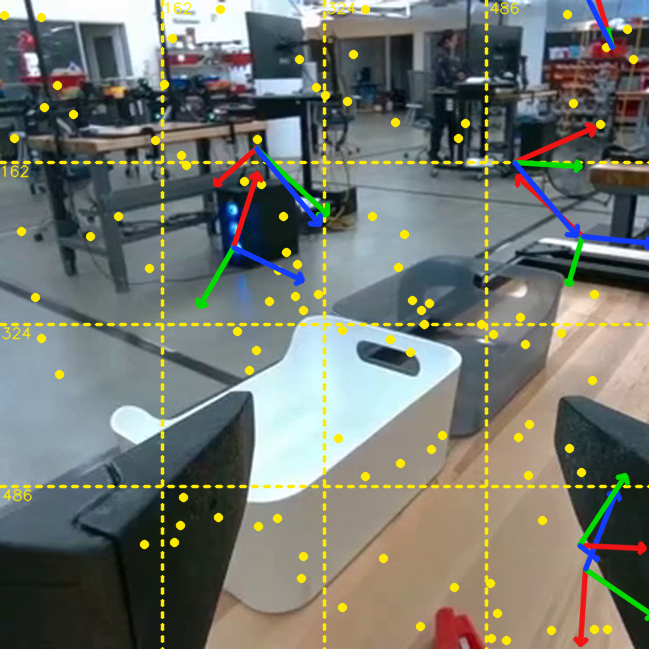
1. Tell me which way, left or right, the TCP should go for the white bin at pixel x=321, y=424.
left
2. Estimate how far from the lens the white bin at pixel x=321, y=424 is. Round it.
0.45m
